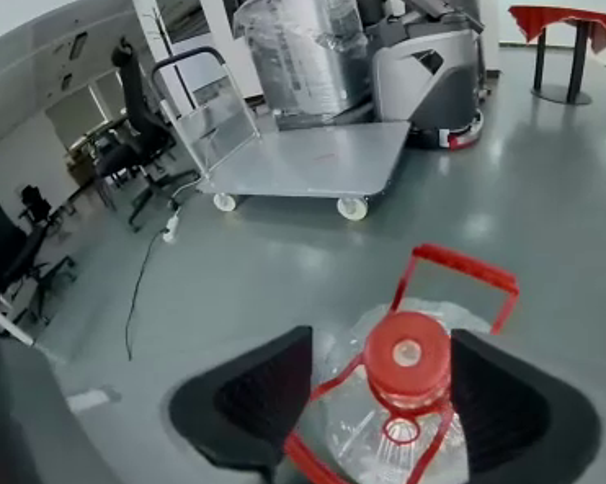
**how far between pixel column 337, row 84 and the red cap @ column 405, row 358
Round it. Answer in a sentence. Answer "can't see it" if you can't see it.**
The actual distance between pixel column 337, row 84 and the red cap @ column 405, row 358 is close to 1.50 metres.

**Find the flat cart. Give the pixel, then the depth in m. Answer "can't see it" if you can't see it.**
column 317, row 159, 1.13 metres

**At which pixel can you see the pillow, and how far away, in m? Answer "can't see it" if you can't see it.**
can't see it

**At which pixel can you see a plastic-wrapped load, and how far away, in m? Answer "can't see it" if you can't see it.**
column 303, row 48, 1.18 metres

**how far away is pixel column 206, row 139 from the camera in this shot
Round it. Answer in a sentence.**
The distance from the camera to pixel column 206, row 139 is 1.34 metres.

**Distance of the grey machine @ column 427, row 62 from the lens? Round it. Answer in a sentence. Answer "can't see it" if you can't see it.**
The grey machine @ column 427, row 62 appears at a camera distance of 0.85 metres.

